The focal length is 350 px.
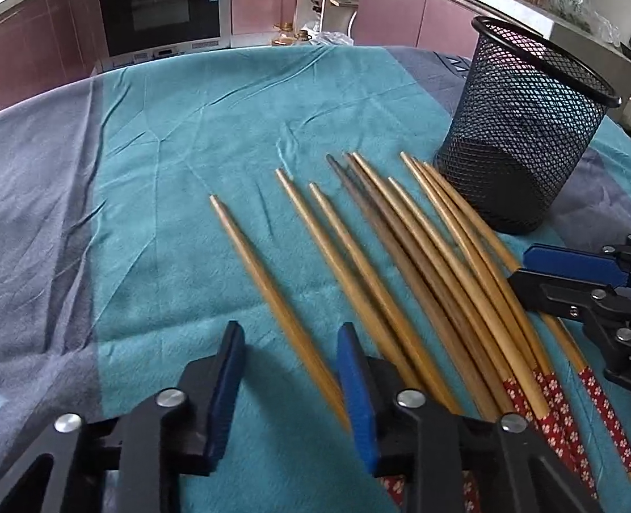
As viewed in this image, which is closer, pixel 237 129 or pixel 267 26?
pixel 237 129

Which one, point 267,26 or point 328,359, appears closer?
point 328,359

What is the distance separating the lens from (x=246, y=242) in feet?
0.50

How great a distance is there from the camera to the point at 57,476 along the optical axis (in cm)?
4.3

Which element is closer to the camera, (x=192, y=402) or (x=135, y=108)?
(x=192, y=402)

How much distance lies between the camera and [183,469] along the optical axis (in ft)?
0.20

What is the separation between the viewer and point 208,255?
14.6 cm

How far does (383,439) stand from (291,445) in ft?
0.16

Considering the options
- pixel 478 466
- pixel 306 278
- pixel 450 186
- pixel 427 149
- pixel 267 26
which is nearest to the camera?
pixel 478 466

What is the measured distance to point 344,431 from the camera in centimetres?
11.0

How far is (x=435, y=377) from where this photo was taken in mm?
121

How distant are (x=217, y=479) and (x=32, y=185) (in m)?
0.19

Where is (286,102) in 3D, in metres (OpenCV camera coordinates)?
(-0.019, -0.107, 0.227)

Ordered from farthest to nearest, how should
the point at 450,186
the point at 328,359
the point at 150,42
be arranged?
the point at 150,42, the point at 450,186, the point at 328,359

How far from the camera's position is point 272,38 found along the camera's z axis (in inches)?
79.61

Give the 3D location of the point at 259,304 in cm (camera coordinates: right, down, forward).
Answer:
(-2.2, 1.9, 13.6)

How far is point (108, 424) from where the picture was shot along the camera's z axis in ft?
0.22

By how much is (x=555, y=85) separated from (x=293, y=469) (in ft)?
0.59

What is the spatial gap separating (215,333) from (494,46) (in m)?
0.17

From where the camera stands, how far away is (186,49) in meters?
1.87

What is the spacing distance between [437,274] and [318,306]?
0.06 metres

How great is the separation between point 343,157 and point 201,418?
0.536 ft

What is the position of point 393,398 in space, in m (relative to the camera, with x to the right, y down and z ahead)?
(0.020, 0.035, 0.080)
